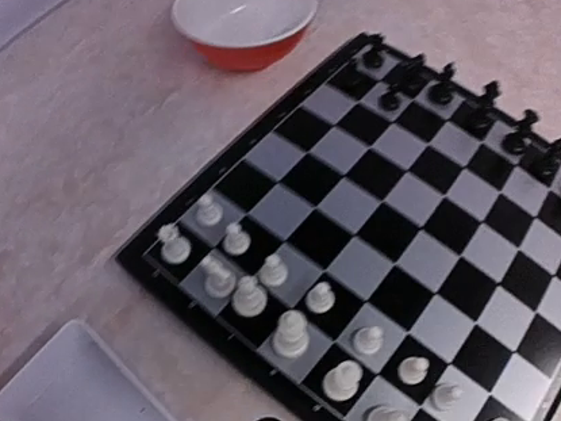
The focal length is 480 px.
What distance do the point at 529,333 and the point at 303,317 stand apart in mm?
144

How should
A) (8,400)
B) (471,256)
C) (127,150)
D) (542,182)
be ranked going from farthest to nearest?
(127,150)
(542,182)
(471,256)
(8,400)

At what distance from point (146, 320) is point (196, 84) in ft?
0.669

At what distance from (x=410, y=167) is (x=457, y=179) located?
1.39 inches

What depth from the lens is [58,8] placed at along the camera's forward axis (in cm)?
46.3

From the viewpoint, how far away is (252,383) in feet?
0.888

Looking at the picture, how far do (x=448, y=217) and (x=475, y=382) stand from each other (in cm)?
11.0

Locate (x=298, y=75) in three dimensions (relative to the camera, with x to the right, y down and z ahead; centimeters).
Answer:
(1.5, -11.5, 39.7)

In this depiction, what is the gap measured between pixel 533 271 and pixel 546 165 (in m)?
0.088

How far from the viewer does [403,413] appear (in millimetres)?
238

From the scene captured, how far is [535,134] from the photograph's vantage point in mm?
348

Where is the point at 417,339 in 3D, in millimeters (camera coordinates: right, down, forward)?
(81, 75, 267)

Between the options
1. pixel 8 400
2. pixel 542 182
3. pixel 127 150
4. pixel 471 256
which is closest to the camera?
pixel 8 400

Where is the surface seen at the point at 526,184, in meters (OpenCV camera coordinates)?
(0.181, -0.021, 0.321)

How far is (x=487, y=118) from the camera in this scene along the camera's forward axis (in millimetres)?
344

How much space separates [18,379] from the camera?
237mm

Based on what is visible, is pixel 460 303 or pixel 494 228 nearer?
pixel 460 303

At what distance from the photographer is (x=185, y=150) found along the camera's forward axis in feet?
1.170

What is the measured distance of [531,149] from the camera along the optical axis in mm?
338

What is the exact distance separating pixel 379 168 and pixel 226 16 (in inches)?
8.00

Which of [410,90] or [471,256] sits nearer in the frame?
[471,256]

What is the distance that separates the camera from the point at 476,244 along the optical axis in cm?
29.7

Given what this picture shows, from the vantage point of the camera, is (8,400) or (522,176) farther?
(522,176)
